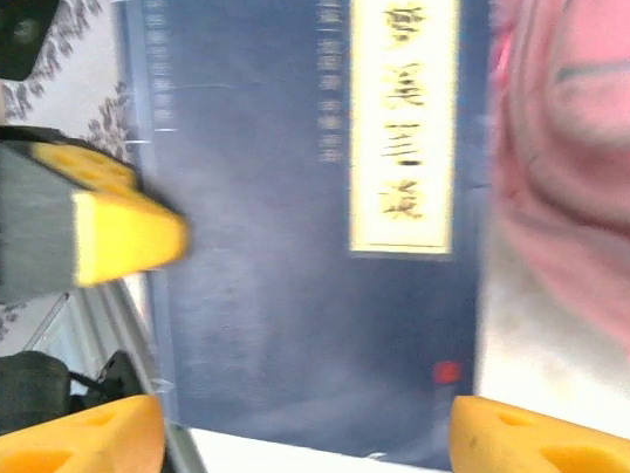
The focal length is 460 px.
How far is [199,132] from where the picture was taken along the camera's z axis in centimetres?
16.6

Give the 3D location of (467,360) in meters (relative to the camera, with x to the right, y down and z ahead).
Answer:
(0.051, 0.042, 0.155)

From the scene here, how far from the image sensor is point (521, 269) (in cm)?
28.7

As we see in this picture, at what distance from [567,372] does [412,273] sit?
0.152m

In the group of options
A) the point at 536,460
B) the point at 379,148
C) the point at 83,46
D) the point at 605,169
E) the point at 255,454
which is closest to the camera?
the point at 536,460

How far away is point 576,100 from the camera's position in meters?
0.257

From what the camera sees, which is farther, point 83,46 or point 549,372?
point 83,46

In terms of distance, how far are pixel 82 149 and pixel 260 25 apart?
0.093m

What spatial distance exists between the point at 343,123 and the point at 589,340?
0.193 metres

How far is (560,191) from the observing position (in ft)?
0.794

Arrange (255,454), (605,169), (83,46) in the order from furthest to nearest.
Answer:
1. (83,46)
2. (255,454)
3. (605,169)

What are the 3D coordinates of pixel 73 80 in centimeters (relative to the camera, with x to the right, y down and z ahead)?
(-29.6, -19.1, 55.7)

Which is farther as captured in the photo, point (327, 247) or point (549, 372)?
point (549, 372)

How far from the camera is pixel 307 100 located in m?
0.155

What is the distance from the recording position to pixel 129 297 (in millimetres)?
554

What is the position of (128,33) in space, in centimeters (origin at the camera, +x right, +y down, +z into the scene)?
(-6.6, -7.2, 16.2)

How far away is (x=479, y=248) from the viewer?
150 mm

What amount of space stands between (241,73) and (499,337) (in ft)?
0.707

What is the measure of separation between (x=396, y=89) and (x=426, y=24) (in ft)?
0.069

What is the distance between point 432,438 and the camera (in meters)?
0.161

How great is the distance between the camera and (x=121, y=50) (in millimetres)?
165

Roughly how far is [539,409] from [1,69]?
0.973 ft

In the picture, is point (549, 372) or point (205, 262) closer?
point (205, 262)
